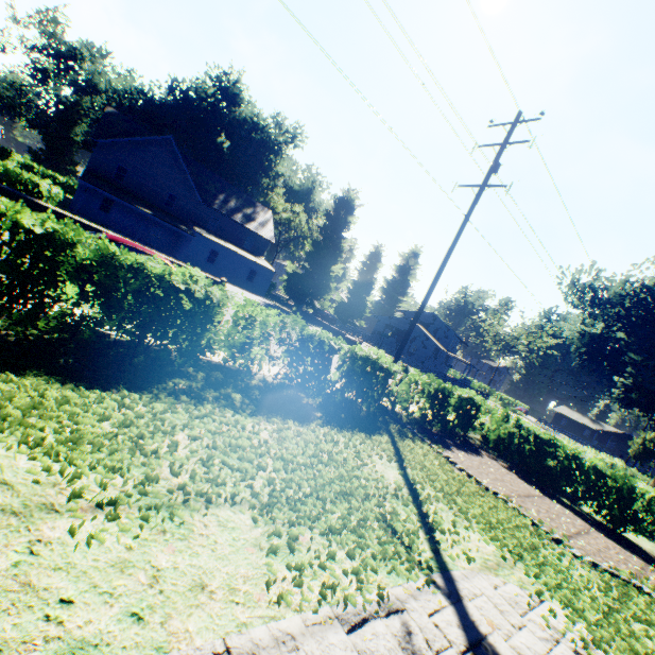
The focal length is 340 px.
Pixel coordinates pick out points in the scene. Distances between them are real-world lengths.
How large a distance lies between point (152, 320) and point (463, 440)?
12.3 meters

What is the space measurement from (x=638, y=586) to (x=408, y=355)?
4716cm

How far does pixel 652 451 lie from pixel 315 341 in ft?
210

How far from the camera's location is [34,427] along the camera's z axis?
136 inches

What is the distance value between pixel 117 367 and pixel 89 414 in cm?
173

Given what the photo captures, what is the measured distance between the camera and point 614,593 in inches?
244

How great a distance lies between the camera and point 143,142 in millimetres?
34712

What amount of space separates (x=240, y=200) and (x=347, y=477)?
45406mm

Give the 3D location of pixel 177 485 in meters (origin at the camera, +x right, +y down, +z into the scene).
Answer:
(-1.62, 1.71, 3.70)

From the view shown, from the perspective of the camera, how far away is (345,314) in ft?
184

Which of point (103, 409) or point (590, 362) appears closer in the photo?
point (103, 409)

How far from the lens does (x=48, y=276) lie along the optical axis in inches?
204

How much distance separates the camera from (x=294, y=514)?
4071mm

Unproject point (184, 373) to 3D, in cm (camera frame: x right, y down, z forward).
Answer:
(-281, 90, 670)

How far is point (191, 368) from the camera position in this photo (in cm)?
705

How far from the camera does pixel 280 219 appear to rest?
2076 inches

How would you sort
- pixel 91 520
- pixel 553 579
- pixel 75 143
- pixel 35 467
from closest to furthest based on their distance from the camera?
pixel 91 520 → pixel 35 467 → pixel 553 579 → pixel 75 143

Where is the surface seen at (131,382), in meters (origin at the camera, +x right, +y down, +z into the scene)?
(-3.06, 0.86, 5.34)

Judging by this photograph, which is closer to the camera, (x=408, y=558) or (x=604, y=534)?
(x=408, y=558)

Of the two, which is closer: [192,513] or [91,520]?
[91,520]

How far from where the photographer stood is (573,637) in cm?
427

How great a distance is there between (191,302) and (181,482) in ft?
13.1

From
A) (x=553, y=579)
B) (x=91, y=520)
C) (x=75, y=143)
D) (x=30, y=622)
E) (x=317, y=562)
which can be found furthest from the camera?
(x=75, y=143)
